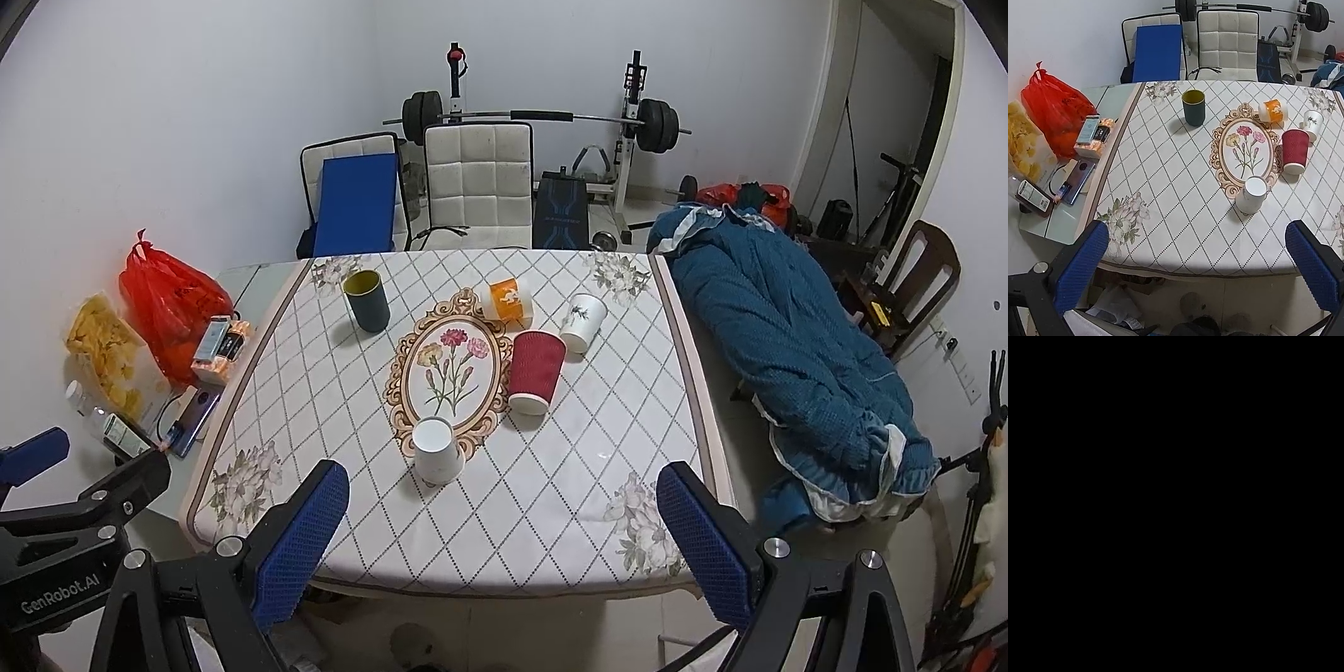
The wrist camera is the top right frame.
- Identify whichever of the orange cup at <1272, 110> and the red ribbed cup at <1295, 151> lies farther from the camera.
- The orange cup
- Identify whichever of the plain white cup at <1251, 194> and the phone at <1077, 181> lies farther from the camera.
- The phone
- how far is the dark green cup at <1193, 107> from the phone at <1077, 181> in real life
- Around 44.1 cm
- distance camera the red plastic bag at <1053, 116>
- Around 60.4 cm
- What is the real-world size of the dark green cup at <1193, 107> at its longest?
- Around 13.0 cm
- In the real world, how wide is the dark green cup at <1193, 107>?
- Around 7.0 cm
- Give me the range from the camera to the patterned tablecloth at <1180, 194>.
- Around 58.9 cm
